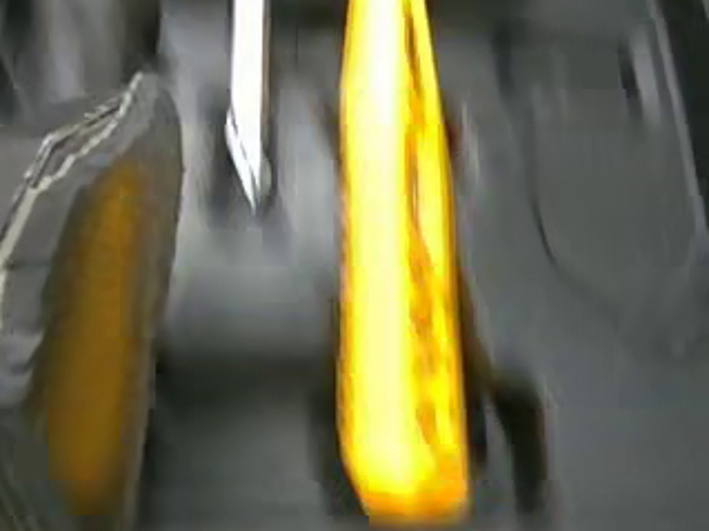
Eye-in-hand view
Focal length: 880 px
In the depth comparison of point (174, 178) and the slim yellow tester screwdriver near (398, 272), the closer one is point (174, 178).
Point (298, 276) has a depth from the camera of 13.4 centimeters.
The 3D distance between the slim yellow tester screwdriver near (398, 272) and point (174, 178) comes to 4.5 centimeters.
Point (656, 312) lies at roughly 14.0 centimeters from the camera.
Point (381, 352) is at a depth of 12.7 centimeters.
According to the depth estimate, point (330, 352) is 13.2 centimeters from the camera.
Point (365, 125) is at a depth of 13.6 centimeters.
